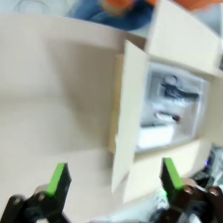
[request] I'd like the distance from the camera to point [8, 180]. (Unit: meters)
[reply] 0.311
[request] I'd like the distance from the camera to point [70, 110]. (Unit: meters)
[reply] 0.363
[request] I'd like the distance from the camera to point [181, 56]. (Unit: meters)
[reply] 0.372
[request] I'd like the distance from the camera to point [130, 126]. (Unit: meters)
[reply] 0.324
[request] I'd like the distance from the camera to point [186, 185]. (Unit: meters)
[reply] 0.097
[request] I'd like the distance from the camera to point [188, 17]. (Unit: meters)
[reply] 0.325
